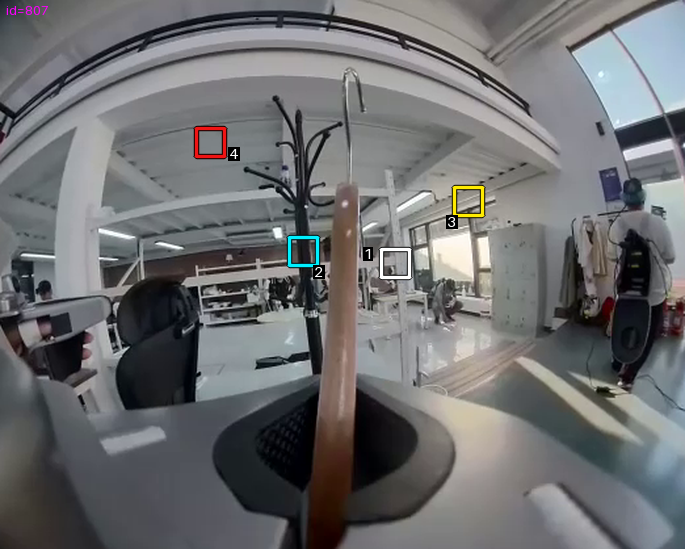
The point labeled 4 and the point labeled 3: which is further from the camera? The point labeled 3 is more distant.
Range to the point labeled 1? Somewhere near 1.15 meters.
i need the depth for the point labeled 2 The point labeled 2 sits about 0.65 meters away.
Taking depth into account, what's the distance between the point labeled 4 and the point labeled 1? Just about 2.19 meters.
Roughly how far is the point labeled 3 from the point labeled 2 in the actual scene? My estimate is 4.53 meters.
